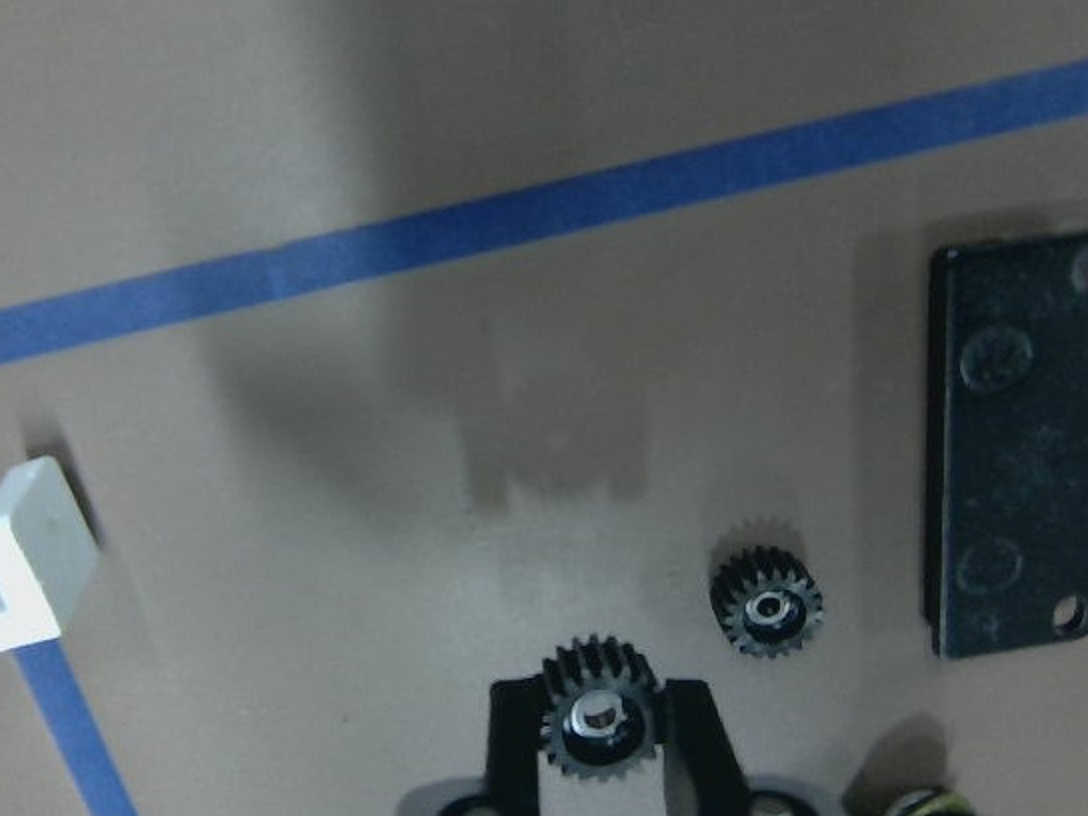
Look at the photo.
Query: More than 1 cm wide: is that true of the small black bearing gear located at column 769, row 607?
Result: Yes
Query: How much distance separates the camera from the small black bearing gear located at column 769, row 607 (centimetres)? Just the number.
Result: 19.6
